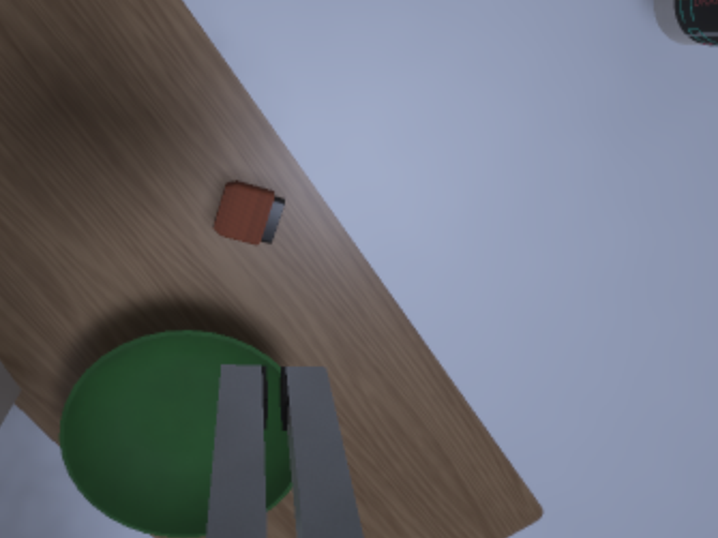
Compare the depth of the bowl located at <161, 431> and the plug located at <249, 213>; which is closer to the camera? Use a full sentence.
Of the bowl located at <161, 431> and the plug located at <249, 213>, the one in front from the camera's view is the plug.

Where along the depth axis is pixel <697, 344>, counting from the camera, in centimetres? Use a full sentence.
The range from the camera to pixel <697, 344> is 45.3 cm.

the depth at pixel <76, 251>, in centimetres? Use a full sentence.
The distance from the camera to pixel <76, 251> is 30.9 cm.

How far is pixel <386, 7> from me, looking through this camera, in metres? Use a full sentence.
The distance from the camera to pixel <386, 7> is 0.298 m.

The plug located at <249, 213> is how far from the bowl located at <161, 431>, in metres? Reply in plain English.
Straight-line distance, the bowl located at <161, 431> to the plug located at <249, 213>: 0.176 m.

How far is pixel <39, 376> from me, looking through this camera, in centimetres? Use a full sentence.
The depth of pixel <39, 376> is 33.7 cm.

